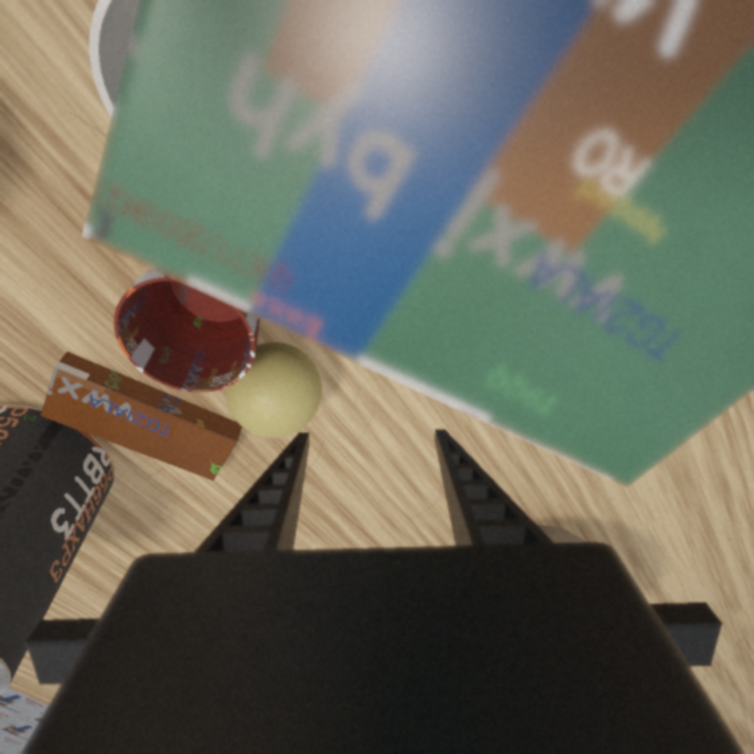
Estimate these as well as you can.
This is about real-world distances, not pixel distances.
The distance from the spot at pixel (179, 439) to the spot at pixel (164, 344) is 6.7 centimeters.
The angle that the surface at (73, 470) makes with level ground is 90 deg.
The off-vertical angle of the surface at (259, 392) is 53 deg.
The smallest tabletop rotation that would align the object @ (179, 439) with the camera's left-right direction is 31 deg.
